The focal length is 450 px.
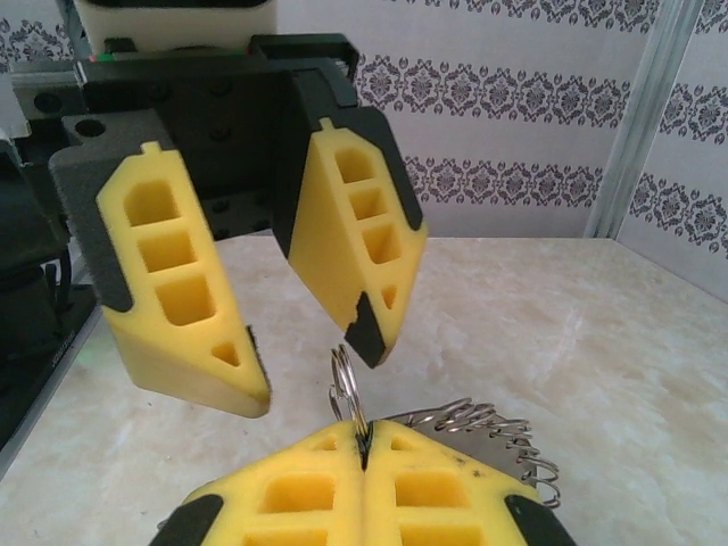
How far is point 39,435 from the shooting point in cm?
28.1

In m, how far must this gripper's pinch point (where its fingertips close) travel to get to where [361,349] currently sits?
0.037

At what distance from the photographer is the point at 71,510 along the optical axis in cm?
24.0

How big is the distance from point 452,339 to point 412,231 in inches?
12.43

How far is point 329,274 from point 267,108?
0.053m

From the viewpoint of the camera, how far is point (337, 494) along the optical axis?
0.211 feet

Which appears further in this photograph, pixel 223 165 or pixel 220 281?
pixel 223 165

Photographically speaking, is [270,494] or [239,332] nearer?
[270,494]

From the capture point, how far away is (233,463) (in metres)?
0.276

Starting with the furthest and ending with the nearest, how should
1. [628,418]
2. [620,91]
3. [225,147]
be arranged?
1. [620,91]
2. [628,418]
3. [225,147]

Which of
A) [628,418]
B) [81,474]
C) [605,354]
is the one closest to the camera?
[81,474]

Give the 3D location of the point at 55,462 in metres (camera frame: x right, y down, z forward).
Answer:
(-0.185, 0.110, 0.265)

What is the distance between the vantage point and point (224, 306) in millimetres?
98

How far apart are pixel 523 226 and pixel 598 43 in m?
0.288

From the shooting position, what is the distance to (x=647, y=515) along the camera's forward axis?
0.881ft

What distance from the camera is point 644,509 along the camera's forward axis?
272 millimetres

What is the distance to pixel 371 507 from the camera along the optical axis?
6.1 centimetres

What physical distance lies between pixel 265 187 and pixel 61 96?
6.3 cm

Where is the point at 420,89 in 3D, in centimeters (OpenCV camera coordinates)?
(7.9, -26.5, 62.6)

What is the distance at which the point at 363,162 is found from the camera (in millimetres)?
127

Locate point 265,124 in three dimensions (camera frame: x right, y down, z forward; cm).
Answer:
(-3.1, -4.7, 13.8)

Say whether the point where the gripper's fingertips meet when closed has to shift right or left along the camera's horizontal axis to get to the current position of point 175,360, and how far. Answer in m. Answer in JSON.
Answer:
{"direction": "left", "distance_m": 0.039}

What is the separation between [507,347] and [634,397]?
108 mm

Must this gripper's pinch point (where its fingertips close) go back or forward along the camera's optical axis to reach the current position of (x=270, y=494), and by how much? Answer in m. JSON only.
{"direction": "back", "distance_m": 0.026}

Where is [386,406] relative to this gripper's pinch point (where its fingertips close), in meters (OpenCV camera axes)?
(0.016, 0.061, 0.241)

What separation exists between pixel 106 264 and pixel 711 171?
29.63 inches

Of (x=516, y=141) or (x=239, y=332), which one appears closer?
(x=239, y=332)
